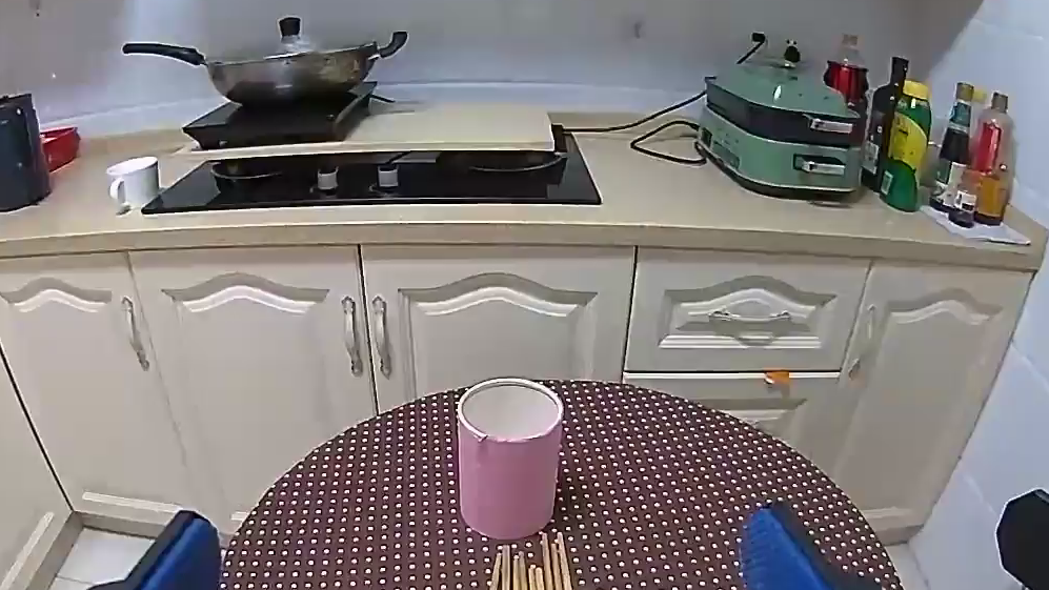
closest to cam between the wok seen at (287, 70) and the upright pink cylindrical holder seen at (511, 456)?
The upright pink cylindrical holder
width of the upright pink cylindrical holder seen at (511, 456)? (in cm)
7.7 cm
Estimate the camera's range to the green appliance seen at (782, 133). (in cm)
93.8 cm
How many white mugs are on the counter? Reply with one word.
One
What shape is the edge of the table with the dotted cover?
The table's edge is rounded.
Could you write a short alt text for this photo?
A kitchen with cream cabinets and a cluttered counter, seen from behind a dotted table holding a pink container and some thin wooden sticks.
